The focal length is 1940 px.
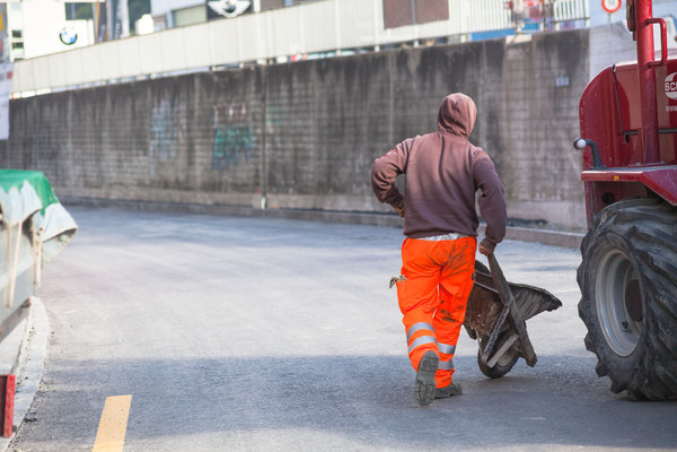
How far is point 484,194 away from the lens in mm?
11374

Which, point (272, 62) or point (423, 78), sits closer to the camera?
point (423, 78)

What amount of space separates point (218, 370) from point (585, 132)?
3041mm

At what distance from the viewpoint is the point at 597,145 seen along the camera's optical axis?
43.2 ft

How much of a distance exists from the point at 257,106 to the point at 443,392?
33906 millimetres

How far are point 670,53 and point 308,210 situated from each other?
97.5 ft

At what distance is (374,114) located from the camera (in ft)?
129

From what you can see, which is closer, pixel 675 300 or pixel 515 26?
pixel 675 300

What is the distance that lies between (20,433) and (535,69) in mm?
22303

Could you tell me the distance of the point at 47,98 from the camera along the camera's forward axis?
62.9 meters

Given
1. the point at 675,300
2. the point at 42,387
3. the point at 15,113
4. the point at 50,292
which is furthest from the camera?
the point at 15,113

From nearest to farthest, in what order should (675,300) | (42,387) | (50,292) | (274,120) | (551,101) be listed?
(675,300), (42,387), (50,292), (551,101), (274,120)

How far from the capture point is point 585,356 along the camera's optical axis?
13449mm

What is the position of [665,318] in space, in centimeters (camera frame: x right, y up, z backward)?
(169, -48, -1004)

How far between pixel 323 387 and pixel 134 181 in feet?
137

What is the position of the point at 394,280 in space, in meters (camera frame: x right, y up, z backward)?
(0.33, -0.33, -11.52)

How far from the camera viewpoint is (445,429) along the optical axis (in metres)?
10.1

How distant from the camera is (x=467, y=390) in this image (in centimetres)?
1179

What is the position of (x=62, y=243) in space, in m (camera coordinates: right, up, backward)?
(-1.92, -0.12, -13.44)

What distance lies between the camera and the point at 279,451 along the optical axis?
9.65m

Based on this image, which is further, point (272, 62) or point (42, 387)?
point (272, 62)

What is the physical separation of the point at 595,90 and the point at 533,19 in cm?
2048

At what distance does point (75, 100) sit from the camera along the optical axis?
59548mm
